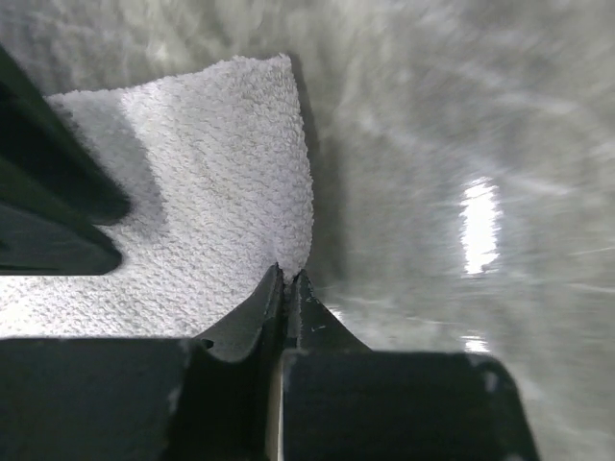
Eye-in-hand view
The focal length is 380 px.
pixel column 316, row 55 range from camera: 6 inches
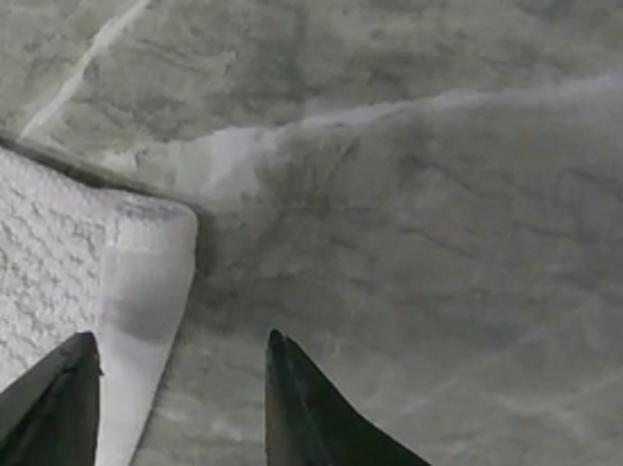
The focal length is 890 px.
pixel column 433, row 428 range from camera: 7 inches
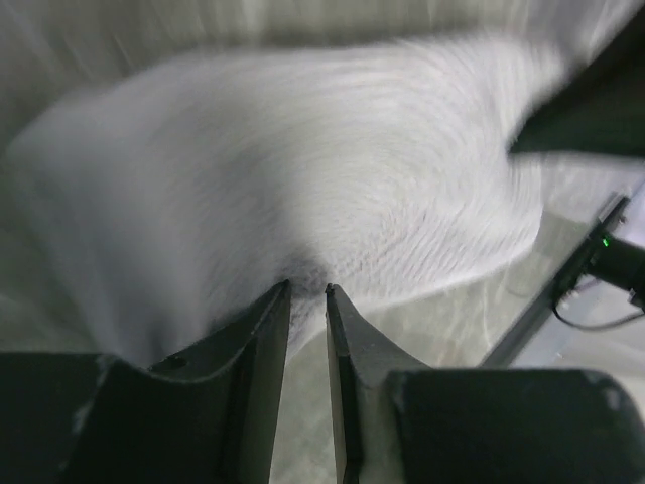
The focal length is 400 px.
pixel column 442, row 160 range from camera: 7 inches
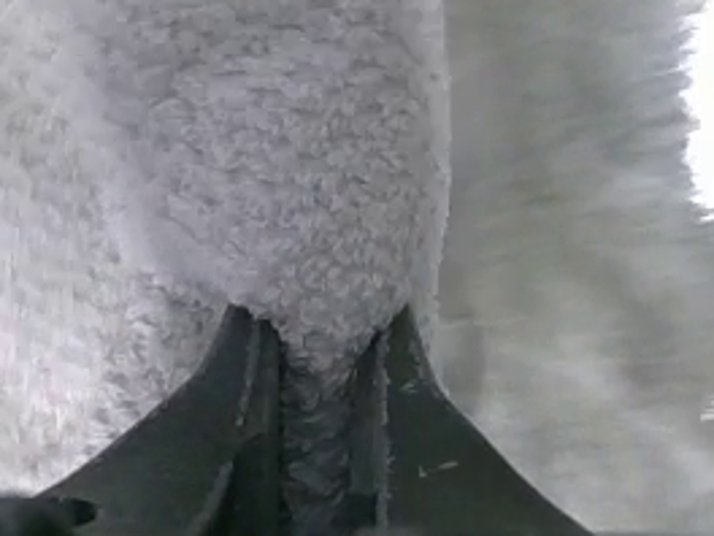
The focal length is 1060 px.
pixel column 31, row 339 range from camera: 7 inches
